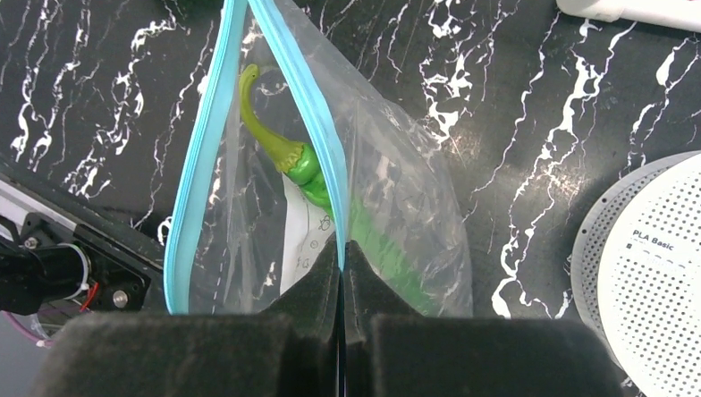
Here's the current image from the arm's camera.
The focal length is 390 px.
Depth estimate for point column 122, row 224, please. Maybe 45.5 centimetres.
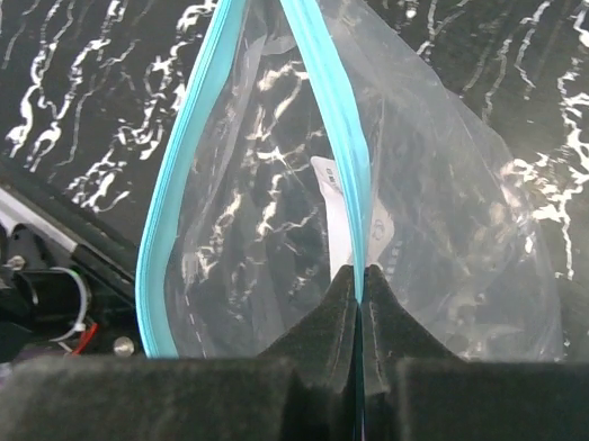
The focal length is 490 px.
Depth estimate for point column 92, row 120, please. Maybe 49.9 centimetres.
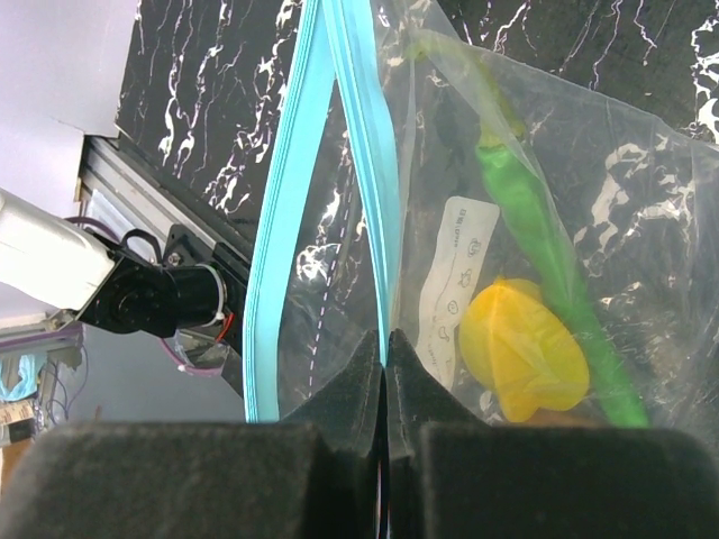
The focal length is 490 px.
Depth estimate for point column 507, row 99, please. Maybe 32.1 centimetres.
